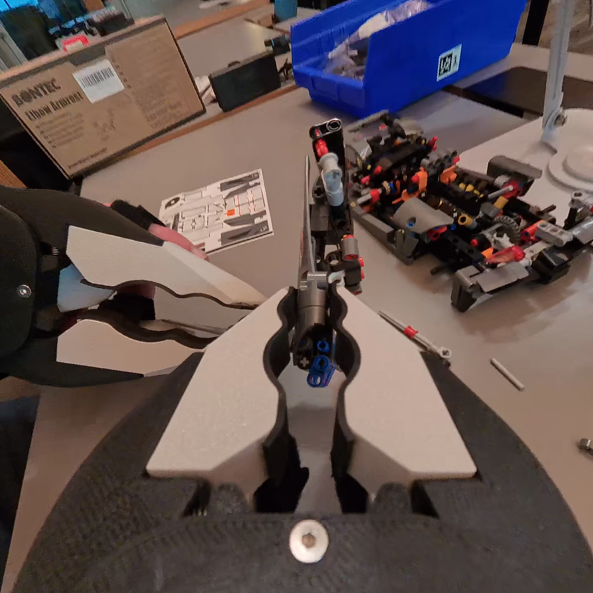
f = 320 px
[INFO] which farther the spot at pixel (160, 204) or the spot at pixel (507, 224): the spot at pixel (160, 204)
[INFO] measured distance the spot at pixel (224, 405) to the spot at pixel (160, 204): 18 inches
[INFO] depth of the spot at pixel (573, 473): 6 inches
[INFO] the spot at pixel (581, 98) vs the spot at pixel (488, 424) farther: the spot at pixel (581, 98)
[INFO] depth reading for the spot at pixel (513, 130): 14 inches
